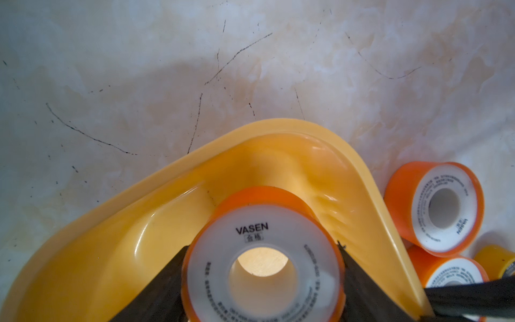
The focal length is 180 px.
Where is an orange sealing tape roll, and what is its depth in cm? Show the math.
Pixel: (433, 193)
Opposite edges: (433, 255), (434, 162)
Size in the image = √((434 − 433)² + (255 − 162)²) = 93 px
Real size ≈ 7.1 cm
Distance from the camera = focal length × real size ÷ size in the image = 180 × 7.1 ÷ 93 = 13.7 cm
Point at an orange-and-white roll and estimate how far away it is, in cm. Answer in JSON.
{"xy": [440, 272], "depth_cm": 14.8}
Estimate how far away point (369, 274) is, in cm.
11.9
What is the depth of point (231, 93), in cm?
13.3
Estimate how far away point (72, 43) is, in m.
0.12
